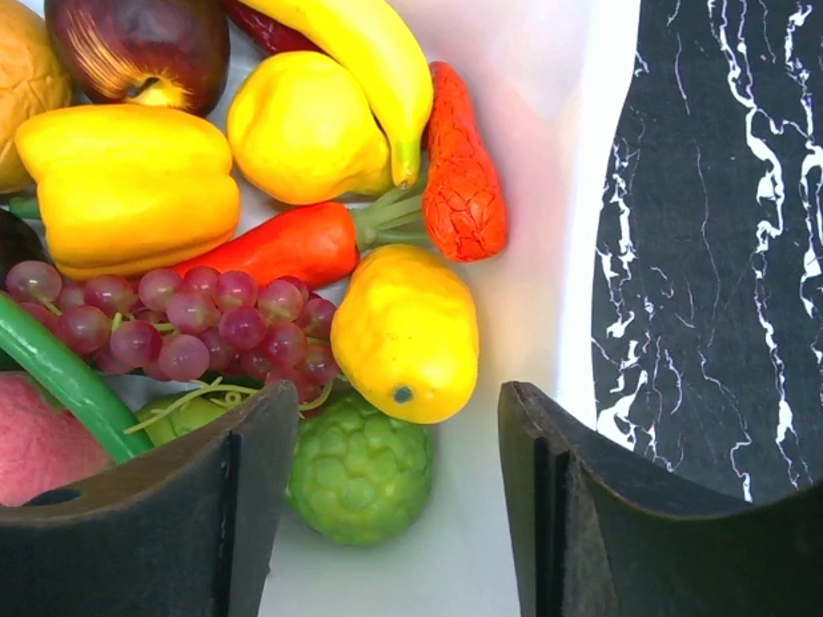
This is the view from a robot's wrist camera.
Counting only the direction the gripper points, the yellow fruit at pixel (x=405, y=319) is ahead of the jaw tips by 2.5 in.
